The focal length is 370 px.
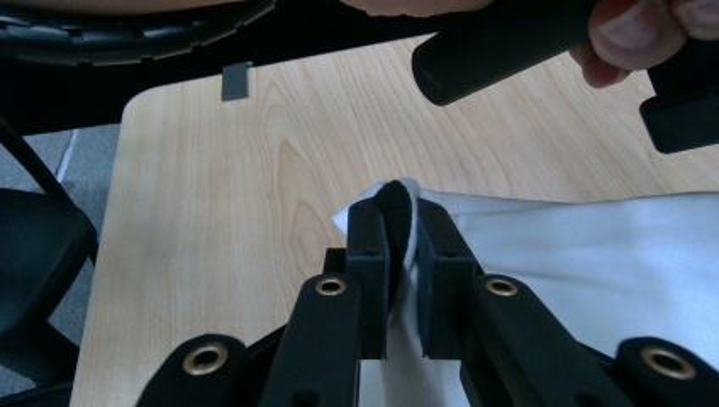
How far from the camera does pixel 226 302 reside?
0.20m

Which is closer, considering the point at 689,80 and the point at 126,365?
the point at 689,80

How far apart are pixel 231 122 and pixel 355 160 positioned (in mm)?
104

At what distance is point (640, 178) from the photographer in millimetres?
231

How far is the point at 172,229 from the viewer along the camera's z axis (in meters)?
0.23

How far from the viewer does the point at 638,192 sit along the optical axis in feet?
0.74

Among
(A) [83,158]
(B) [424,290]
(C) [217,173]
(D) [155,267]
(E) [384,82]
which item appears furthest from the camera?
(A) [83,158]

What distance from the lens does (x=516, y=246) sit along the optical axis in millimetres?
209

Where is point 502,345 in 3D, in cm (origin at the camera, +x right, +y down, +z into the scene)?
(2.2, 2.2, 5.7)

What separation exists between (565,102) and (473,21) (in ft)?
0.69

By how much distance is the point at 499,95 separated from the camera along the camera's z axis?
0.928ft

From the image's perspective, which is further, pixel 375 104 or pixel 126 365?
pixel 375 104

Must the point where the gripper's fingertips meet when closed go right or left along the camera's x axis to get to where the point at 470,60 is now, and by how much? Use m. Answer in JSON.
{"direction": "right", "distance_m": 0.026}

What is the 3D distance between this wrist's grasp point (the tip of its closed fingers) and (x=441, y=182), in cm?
13.4

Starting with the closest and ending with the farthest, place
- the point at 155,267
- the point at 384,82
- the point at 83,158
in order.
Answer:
1. the point at 155,267
2. the point at 384,82
3. the point at 83,158

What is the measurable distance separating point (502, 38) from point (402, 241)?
0.208ft

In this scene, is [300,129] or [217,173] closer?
[217,173]

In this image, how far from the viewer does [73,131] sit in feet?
4.15

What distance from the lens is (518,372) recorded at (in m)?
0.05

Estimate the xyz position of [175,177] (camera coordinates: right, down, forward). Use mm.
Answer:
(-126, -18, 252)

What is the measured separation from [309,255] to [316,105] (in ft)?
0.42

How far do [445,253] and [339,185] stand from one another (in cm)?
16.6

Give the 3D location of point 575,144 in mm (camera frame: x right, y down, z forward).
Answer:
(148, -40, 250)

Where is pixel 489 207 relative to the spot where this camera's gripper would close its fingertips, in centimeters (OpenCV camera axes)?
(7.0, -0.4, 11.0)

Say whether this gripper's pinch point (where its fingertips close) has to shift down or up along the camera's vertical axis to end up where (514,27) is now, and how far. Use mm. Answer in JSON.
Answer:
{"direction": "up", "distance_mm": 54}

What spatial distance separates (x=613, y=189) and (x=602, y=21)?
18.0 cm

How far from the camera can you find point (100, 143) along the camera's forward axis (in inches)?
48.02
